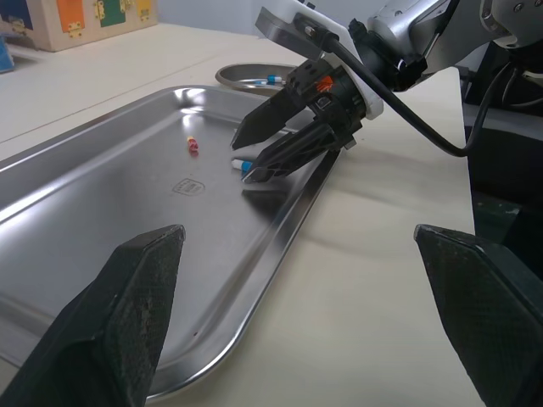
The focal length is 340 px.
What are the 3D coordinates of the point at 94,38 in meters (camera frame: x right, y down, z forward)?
(-0.326, -0.296, 0.600)

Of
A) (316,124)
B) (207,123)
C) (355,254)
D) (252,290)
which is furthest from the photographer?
(207,123)

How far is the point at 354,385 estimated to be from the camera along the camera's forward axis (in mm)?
141

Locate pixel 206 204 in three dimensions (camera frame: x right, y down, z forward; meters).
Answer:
(-0.048, 0.002, 0.235)

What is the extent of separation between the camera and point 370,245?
21.3 cm

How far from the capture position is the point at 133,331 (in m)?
0.064

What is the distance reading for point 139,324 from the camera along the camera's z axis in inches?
2.64

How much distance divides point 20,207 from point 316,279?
0.646 feet

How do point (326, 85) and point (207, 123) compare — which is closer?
point (326, 85)

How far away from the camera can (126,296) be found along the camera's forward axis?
62 mm

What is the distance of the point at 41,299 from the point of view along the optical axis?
16.1 cm

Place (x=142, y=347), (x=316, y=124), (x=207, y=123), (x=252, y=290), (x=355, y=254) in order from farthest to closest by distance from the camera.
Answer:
1. (x=207, y=123)
2. (x=316, y=124)
3. (x=355, y=254)
4. (x=252, y=290)
5. (x=142, y=347)

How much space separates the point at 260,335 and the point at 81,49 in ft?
1.971

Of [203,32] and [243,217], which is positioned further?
[203,32]

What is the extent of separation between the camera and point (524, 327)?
0.060 meters

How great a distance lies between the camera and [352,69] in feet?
0.691

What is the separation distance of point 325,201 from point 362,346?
4.48 inches

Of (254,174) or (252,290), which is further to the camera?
(254,174)

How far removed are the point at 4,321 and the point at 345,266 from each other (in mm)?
165

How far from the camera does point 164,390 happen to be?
0.111m

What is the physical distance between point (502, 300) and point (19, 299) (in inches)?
7.60

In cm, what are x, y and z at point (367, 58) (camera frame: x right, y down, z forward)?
(6.9, -10.5, 24.6)

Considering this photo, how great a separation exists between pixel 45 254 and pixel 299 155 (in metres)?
0.171
